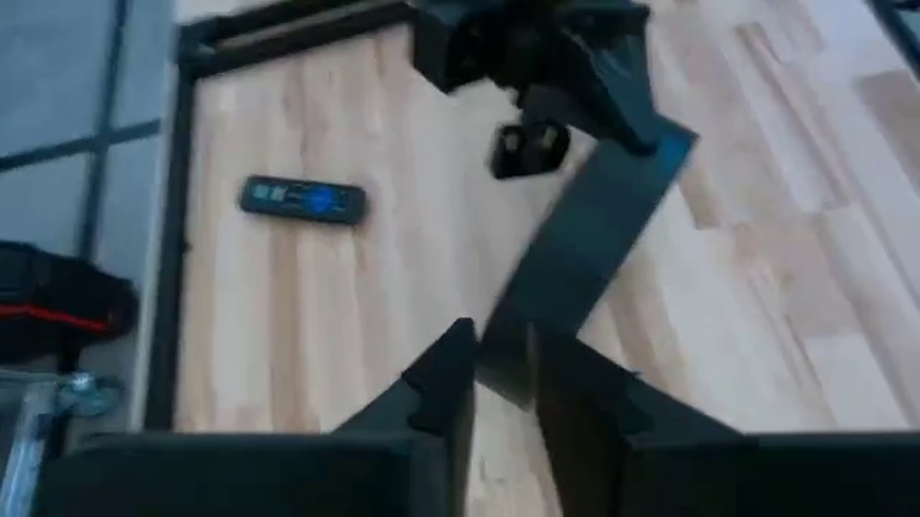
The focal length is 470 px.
the black remote width estimate: 3.8 centimeters
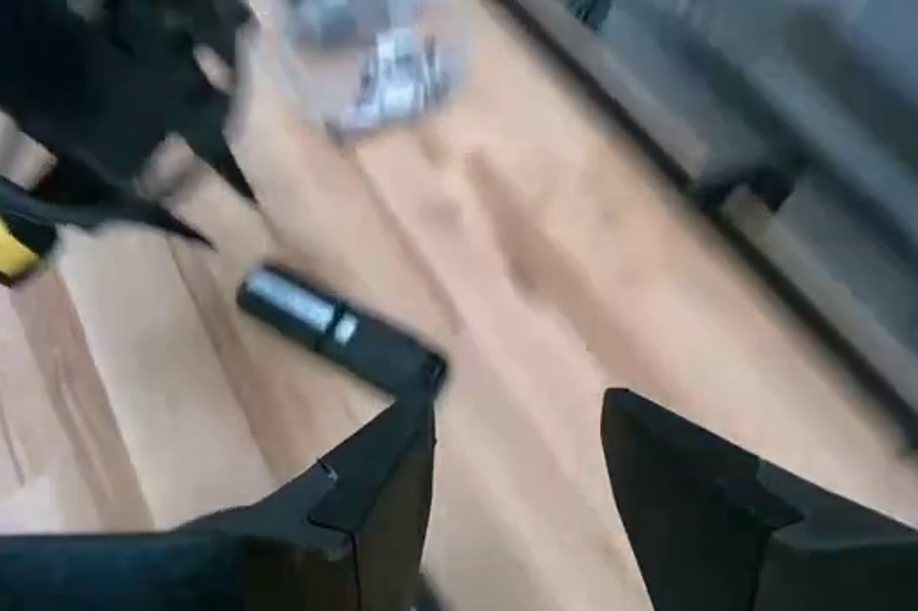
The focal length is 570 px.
the Duracell battery width estimate: 3.7 centimeters
